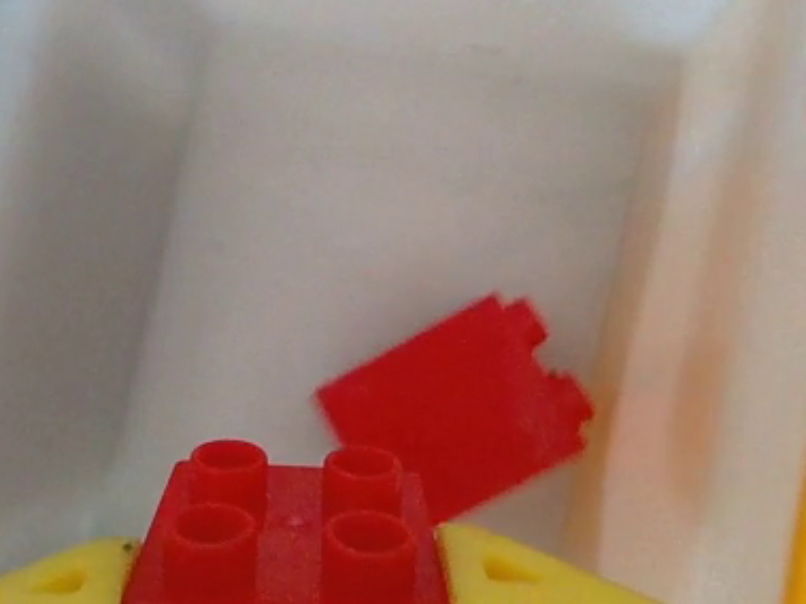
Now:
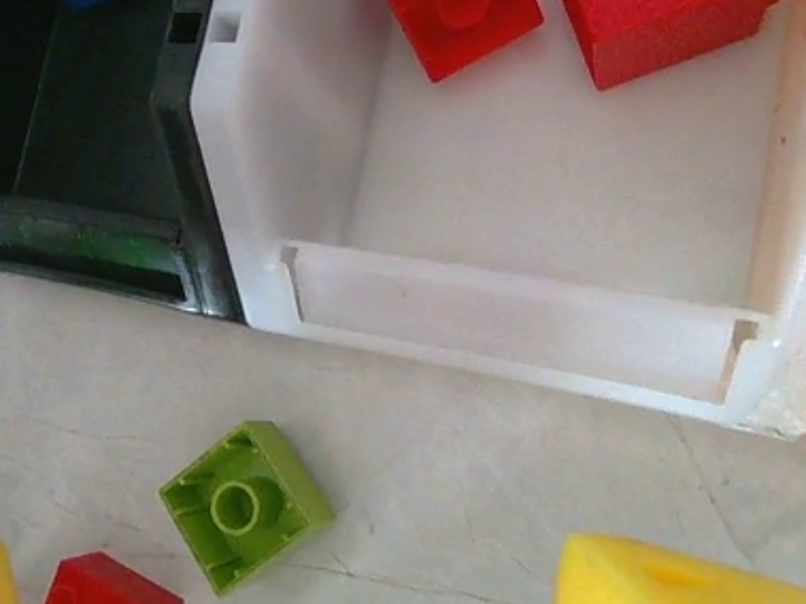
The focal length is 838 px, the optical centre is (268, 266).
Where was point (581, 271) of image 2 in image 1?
out of view
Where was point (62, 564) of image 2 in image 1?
out of view
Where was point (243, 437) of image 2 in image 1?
out of view
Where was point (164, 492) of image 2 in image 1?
out of view
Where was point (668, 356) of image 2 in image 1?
out of view
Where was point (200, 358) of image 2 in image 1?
out of view
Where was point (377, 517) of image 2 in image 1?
out of view
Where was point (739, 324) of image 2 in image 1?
out of view
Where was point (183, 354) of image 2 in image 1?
out of view
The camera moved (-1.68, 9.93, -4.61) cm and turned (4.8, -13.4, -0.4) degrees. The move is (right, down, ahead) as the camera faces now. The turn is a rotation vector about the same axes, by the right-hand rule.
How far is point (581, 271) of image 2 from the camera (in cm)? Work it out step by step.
In image 1: out of view, so can't triangulate
Depth ~ 20.6 cm
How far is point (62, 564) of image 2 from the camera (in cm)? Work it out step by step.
In image 1: out of view, so can't triangulate
Depth ~ 23.2 cm
